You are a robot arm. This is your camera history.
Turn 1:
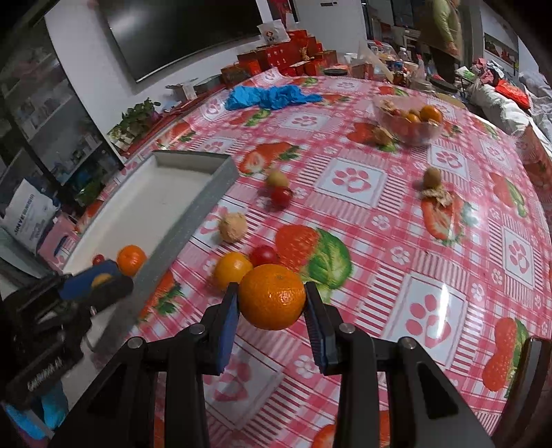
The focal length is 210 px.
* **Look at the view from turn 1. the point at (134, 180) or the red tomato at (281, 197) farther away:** The point at (134, 180)
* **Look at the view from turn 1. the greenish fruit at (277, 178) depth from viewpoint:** 9in
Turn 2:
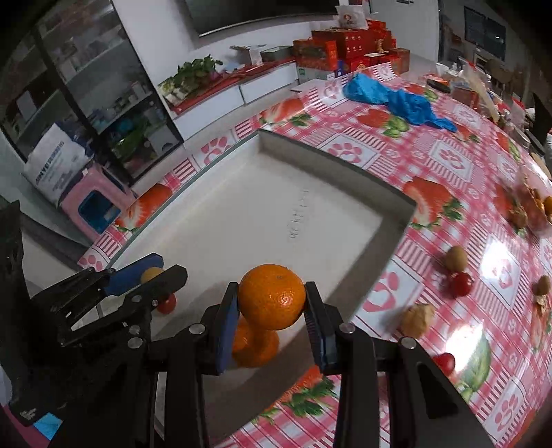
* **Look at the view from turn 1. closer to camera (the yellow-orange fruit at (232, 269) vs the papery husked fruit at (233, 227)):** The yellow-orange fruit
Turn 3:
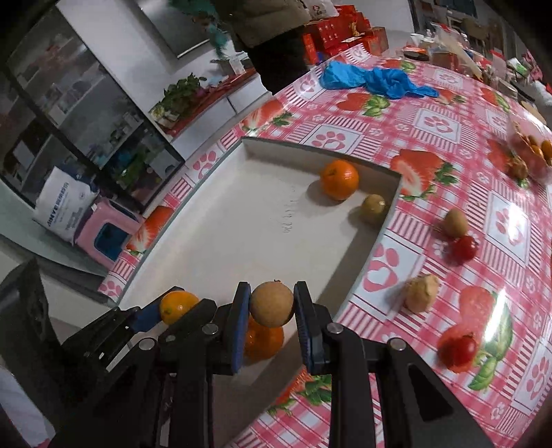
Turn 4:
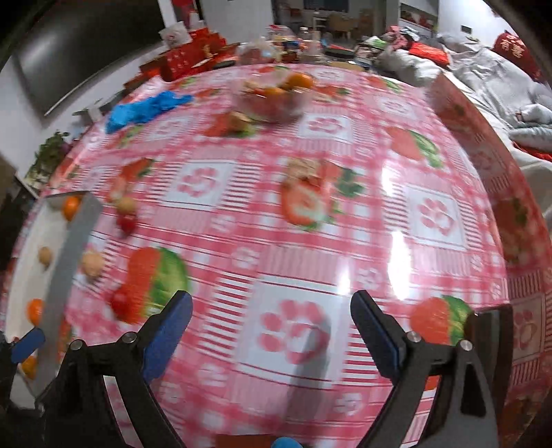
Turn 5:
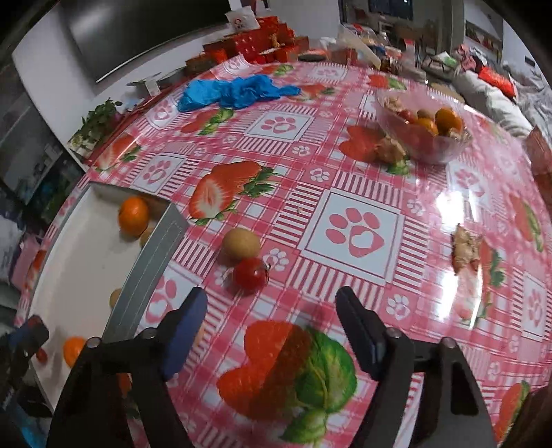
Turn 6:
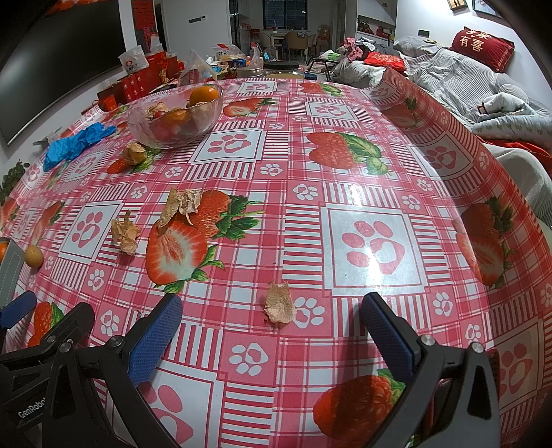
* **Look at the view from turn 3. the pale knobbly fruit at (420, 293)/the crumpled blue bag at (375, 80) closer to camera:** The pale knobbly fruit
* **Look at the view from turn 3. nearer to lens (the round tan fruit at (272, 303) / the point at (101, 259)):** The round tan fruit at (272, 303)
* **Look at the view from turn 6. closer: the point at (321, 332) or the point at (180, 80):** The point at (321, 332)
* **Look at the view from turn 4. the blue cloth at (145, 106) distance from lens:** 13in
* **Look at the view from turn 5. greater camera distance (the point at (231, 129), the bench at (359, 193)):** The point at (231, 129)
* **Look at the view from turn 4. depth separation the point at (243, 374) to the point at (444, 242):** 1in
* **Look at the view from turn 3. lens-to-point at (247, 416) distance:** 5in
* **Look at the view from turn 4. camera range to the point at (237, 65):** 23in
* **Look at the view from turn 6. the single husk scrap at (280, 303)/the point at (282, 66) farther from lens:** The point at (282, 66)
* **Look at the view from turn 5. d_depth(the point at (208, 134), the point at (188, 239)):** 3in
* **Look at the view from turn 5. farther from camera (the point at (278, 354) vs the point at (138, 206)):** The point at (138, 206)
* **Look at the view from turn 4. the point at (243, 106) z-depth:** 9in
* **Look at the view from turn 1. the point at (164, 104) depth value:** 57in
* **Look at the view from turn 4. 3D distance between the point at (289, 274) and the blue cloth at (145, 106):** 18in
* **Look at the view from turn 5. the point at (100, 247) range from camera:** 8in
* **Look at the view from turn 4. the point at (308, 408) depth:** 4in
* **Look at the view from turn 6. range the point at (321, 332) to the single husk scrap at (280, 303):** 1in
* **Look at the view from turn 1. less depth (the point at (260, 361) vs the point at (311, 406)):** The point at (311, 406)
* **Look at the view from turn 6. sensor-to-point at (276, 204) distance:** 6in
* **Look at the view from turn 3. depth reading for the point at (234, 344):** 3in
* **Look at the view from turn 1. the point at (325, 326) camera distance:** 3in
